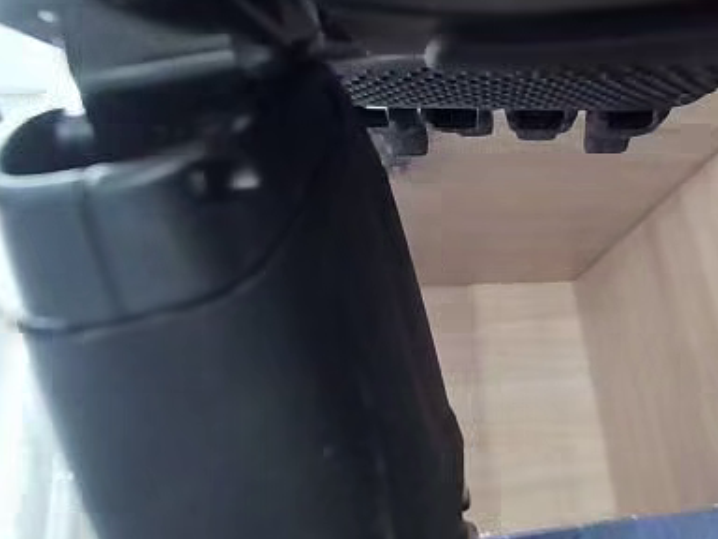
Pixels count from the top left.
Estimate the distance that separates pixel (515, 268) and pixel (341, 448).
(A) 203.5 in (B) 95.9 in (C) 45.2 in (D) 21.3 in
D
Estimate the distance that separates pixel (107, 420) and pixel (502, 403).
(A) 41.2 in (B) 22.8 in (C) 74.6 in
B
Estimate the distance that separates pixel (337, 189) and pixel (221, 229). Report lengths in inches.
0.5 in
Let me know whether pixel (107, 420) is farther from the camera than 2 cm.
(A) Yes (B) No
A
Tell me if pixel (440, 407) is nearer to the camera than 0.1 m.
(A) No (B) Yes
B
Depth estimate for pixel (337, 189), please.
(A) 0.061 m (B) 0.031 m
A
